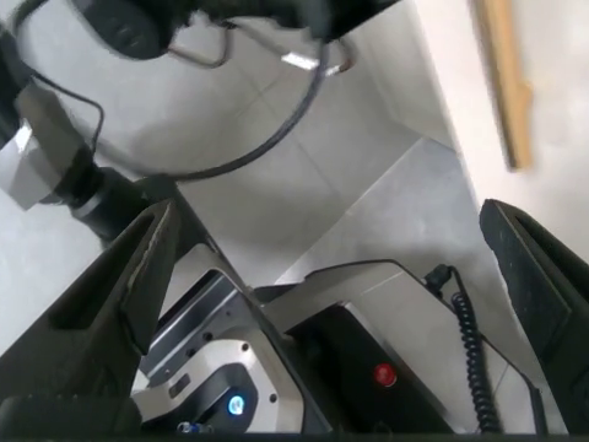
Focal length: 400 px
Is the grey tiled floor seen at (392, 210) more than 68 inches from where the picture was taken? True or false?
False.
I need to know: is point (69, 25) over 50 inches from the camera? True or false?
False.
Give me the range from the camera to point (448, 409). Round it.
Approximately 23 inches.
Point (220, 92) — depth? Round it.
Approximately 28 inches.
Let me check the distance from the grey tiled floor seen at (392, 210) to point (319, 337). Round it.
Approximately 15 inches.
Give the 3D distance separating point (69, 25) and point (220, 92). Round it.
Approximately 9 inches.
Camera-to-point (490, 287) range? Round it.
Approximately 29 inches.
